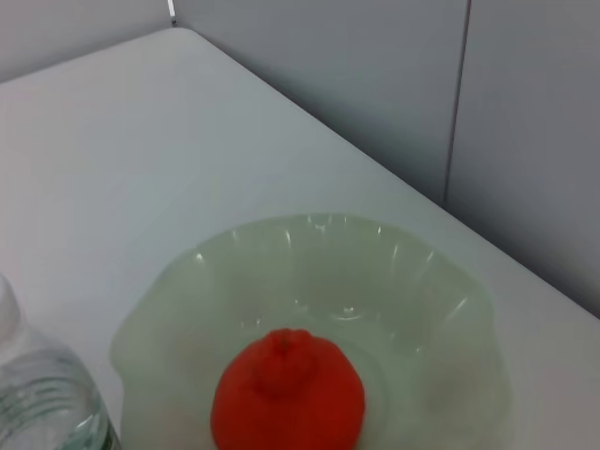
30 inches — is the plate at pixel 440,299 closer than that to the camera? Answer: yes
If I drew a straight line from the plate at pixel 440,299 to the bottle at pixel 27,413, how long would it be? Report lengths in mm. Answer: 244
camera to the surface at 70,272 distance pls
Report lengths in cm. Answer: 51
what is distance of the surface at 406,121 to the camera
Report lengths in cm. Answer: 56
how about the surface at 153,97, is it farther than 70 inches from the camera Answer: no
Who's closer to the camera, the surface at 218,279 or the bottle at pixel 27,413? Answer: bottle at pixel 27,413
